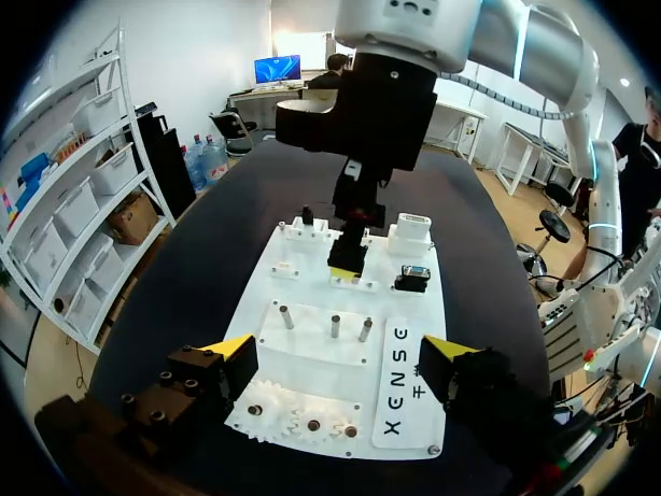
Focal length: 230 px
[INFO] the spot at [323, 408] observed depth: 17.6 cm
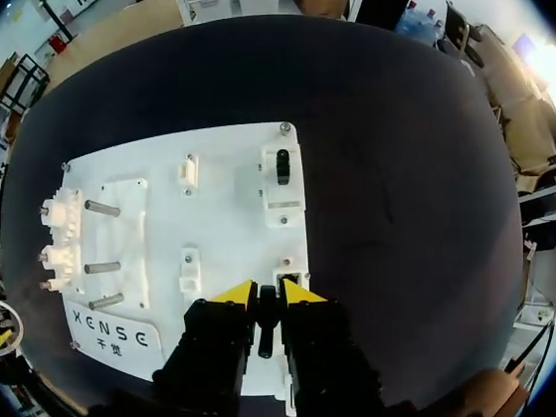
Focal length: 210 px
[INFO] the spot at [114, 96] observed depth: 18.9 cm
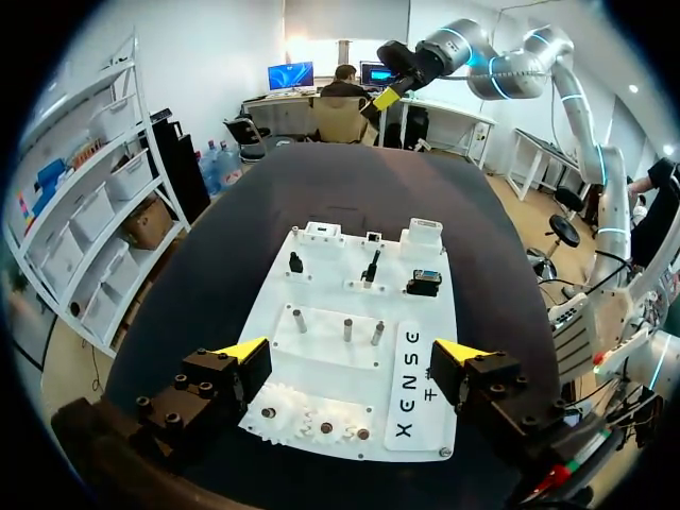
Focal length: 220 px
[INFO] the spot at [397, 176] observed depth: 53.1 cm
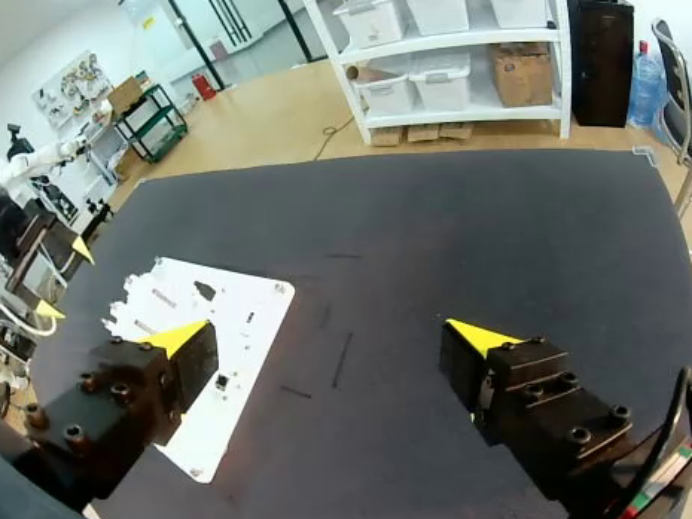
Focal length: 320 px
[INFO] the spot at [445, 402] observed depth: 23.6 cm
